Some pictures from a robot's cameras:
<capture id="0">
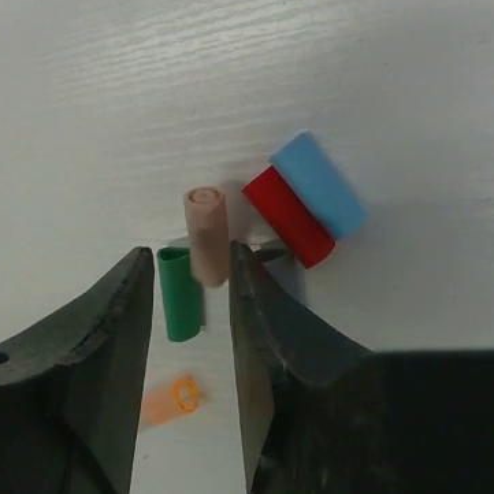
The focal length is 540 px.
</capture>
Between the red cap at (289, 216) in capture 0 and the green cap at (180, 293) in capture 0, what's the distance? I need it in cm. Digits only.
4.8
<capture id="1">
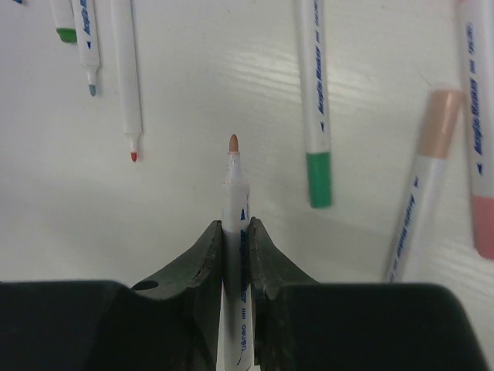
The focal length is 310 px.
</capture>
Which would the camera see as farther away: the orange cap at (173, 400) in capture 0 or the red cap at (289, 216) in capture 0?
orange cap
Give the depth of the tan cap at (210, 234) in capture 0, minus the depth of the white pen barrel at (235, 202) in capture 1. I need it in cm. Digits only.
3.3
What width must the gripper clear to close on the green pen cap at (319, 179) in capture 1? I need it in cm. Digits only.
1.3
